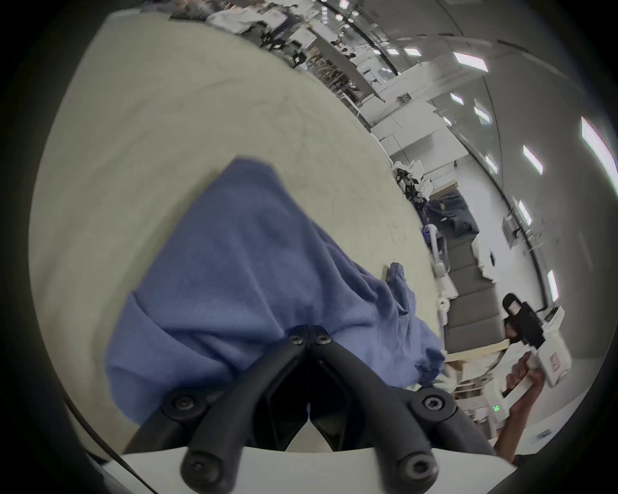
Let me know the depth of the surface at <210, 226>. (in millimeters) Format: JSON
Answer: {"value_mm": 93}
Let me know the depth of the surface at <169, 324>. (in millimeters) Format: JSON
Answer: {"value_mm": 65}
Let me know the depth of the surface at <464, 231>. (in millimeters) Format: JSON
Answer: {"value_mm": 865}
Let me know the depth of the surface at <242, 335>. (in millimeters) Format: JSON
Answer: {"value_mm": 86}
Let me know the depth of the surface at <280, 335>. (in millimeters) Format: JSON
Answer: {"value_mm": 98}
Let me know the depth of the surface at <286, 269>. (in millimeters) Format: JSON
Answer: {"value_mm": 117}
